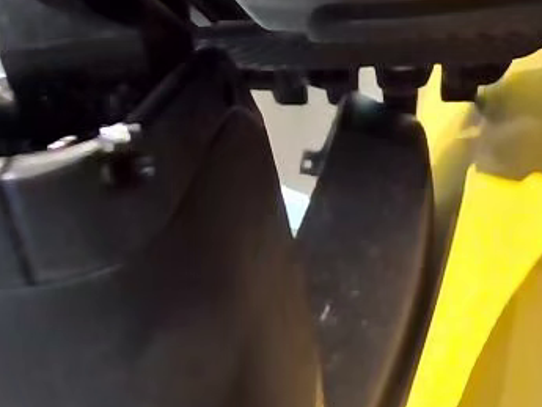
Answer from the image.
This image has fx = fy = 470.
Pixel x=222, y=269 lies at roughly 6.3 centimeters from the camera.
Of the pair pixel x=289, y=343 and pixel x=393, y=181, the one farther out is pixel x=393, y=181.
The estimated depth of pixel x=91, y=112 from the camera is 6.7 centimeters.
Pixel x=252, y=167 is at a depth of 7.0 centimeters.
